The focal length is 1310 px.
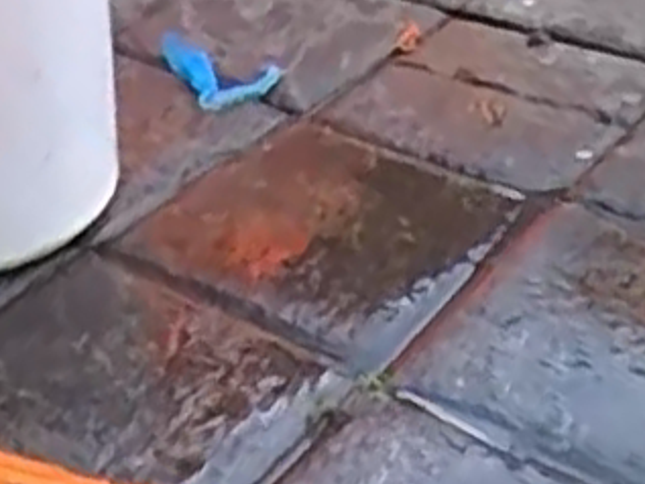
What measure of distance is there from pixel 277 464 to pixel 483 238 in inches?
9.10

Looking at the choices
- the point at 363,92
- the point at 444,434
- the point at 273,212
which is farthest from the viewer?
the point at 363,92

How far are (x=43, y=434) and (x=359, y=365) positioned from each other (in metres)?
0.171

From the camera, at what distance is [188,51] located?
1040 mm

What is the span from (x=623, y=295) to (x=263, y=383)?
0.219m

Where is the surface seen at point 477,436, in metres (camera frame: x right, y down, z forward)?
(0.078, 0.098, 0.662)

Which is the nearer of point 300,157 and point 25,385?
point 25,385

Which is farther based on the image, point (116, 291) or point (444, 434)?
point (116, 291)

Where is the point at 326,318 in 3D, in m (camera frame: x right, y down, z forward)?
(0.003, 0.044, 0.754)

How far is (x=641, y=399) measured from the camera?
0.678m

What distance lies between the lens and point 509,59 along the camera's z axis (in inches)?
41.31

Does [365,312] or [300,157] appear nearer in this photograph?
[365,312]

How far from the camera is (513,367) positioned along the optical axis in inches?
27.75

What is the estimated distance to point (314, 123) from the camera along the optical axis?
38.00 inches

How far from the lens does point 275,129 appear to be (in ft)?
3.165

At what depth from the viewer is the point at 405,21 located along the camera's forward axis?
1090mm

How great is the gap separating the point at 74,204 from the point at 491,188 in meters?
0.276

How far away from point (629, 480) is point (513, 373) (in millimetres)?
94

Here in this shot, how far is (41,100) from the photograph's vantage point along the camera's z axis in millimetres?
750

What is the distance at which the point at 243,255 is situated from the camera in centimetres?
81.4

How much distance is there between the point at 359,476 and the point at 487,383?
3.81 inches

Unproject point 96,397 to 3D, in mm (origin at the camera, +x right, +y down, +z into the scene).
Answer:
(-119, 82, 697)

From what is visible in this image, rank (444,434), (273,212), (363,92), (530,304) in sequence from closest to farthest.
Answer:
(444,434) < (530,304) < (273,212) < (363,92)
